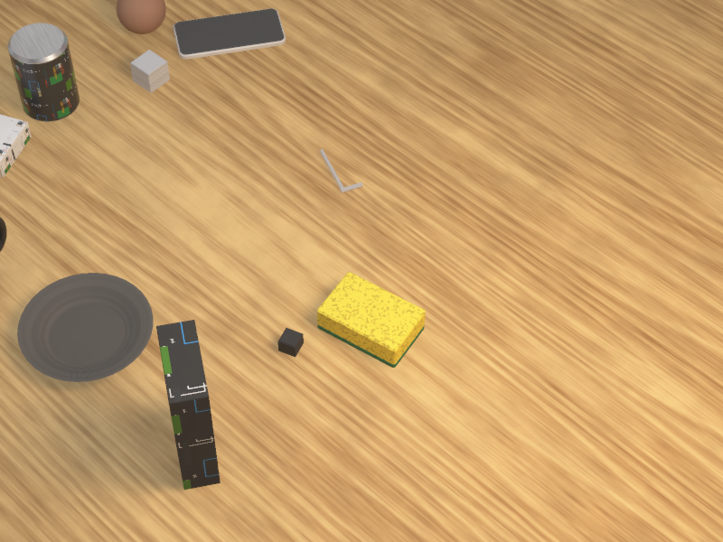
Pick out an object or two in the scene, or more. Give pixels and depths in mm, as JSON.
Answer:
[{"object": "phone", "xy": [229, 33], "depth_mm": 1864}, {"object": "hex key", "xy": [335, 175], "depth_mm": 1710}]

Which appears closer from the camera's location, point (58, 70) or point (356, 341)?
point (356, 341)

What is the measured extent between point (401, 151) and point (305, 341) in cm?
31.9

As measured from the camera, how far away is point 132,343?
1540mm

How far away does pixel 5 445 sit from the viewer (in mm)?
1468

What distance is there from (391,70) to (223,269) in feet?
1.314

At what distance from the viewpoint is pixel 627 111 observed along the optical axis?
5.891 ft

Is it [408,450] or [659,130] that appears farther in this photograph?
[659,130]

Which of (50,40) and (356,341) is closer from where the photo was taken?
(356,341)

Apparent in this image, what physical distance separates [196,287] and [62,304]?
0.155 metres

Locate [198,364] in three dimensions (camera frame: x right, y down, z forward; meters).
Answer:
(-0.159, 0.091, 1.334)

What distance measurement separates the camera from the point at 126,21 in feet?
6.013

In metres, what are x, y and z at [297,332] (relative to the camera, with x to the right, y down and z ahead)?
(-0.072, 0.070, 1.540)

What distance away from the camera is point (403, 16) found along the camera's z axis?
1903mm

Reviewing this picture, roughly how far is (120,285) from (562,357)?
515mm

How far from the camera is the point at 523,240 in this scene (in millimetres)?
1657

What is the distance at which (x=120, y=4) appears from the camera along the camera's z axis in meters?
1.831

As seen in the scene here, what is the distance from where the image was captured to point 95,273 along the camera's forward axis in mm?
1590
